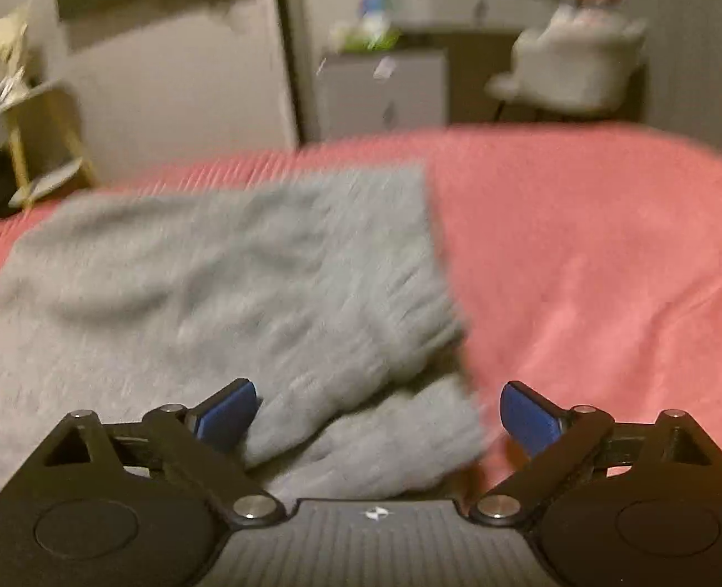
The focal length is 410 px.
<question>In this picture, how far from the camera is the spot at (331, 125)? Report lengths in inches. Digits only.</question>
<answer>52</answer>
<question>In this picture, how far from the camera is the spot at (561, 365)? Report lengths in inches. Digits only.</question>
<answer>9</answer>
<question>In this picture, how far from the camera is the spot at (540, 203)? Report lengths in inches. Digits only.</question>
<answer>15</answer>
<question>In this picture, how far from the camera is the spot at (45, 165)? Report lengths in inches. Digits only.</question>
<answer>61</answer>
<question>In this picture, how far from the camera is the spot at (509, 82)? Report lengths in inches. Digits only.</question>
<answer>48</answer>
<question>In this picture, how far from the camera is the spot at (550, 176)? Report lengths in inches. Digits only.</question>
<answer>16</answer>
